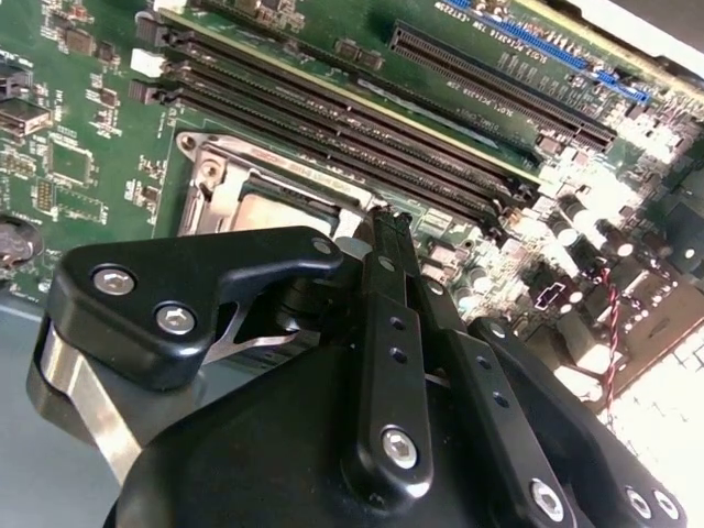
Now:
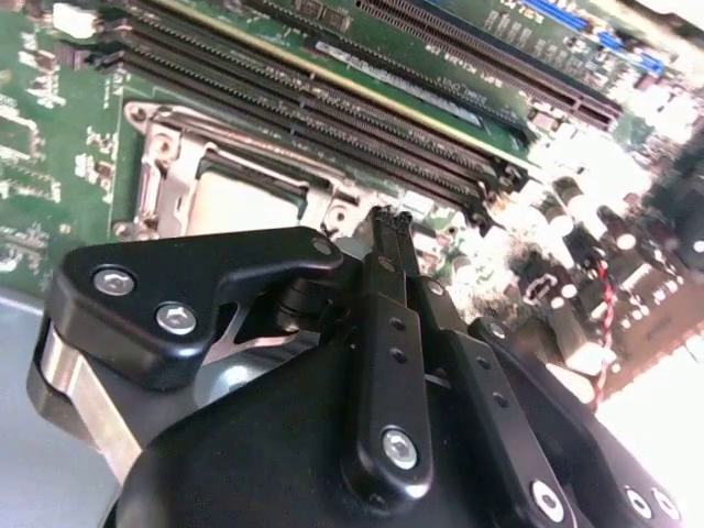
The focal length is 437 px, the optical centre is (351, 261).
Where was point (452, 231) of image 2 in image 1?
[469, 245]
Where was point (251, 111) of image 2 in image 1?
[292, 139]
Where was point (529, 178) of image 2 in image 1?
[540, 194]
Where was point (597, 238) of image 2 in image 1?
[598, 248]
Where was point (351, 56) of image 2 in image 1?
[385, 91]
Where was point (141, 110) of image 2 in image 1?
[191, 139]
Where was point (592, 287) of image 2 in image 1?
[596, 295]
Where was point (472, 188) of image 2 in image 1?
[487, 205]
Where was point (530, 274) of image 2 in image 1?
[540, 283]
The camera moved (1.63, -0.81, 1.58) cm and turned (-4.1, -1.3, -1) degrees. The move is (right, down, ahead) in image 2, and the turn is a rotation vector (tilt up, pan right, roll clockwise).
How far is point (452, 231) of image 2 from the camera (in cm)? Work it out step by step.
In image 1: (469, 245)
Lens distortion: small
Corrected for the turn = (469, 245) rotated by (4.1, 1.3, 1) degrees = (481, 216)
Shift in x = 481 - 452 = 29 px
Pixels from centre = 481 - 351 = 130 px
Depth = (focal length × move right - pixels from centre × move ahead) / shift = (437 × 1.63 - 130 × 1.58) / 29 = (712.31 - 205.4) / 29 = 506.91 / 29 = 17.5 cm
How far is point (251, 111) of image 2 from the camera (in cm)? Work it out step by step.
In image 1: (292, 139)
Lens distortion: small
Corrected for the turn = (292, 139) rotated by (4.1, 1.3, 1) degrees = (303, 104)
Shift in x = 303 - 251 = 52 px
Pixels from centre = 303 - 351 = -48 px
Depth = (focal length × move right - pixels from centre × move ahead) / shift = (437 × 1.63 - (-48) × 1.58) / 52 = (712.31 - (-75.84)) / 52 = 788.15 / 52 = 15.2 cm
